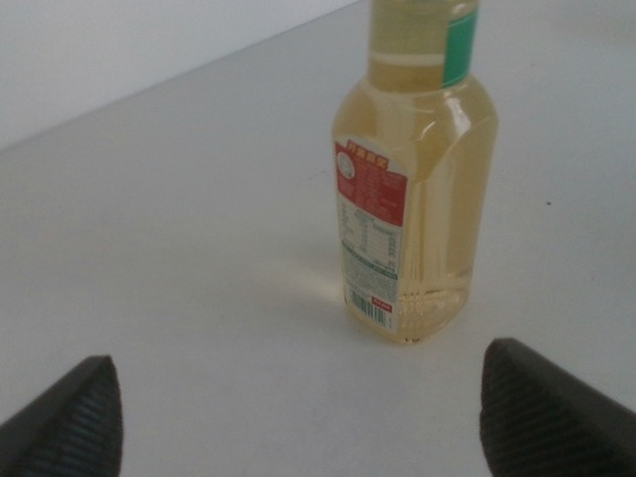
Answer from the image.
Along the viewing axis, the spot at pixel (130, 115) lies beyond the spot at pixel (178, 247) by 129 mm.
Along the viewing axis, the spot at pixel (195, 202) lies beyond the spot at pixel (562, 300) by 85 mm.
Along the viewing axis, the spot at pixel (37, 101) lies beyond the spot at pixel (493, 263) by 135 mm.
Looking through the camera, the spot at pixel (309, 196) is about 429 mm away.
